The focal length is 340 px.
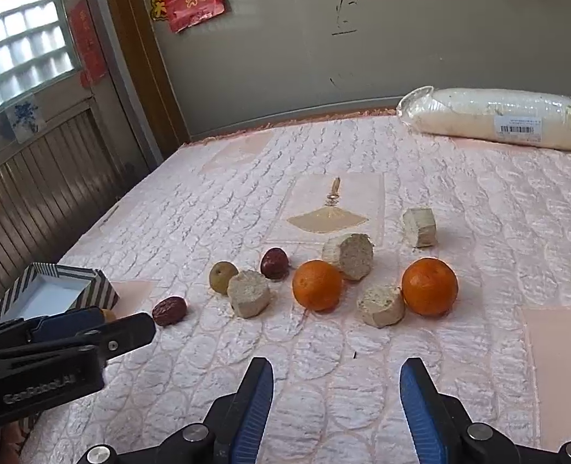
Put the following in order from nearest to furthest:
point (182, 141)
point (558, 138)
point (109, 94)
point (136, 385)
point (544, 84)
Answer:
1. point (136, 385)
2. point (558, 138)
3. point (544, 84)
4. point (109, 94)
5. point (182, 141)

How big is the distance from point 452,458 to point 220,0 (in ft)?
2.80

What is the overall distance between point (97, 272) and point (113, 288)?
0.04 m

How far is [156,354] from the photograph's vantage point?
8.83 inches

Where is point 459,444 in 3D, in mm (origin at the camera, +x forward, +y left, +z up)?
(60, -40, -49)

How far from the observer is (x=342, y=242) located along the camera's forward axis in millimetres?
219

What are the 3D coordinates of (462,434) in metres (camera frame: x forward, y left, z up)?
(0.064, -0.043, -0.049)

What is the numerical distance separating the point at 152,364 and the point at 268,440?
111 mm

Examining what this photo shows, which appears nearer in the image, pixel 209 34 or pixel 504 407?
pixel 504 407

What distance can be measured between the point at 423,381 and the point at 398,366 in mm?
77

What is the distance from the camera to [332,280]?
206 mm

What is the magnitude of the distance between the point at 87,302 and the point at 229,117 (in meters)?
0.67

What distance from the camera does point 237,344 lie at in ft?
0.69

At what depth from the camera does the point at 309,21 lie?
0.63 metres

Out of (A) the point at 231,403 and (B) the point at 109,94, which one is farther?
(B) the point at 109,94

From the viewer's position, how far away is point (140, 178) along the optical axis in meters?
0.80

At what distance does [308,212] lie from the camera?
0.33 metres

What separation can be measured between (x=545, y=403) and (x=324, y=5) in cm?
74.7

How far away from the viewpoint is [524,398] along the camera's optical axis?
120 millimetres

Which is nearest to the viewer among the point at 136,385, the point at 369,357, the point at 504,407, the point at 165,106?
the point at 504,407

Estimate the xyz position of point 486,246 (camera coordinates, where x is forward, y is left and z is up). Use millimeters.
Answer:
(218, -147, -7)

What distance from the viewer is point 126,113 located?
2.446 ft
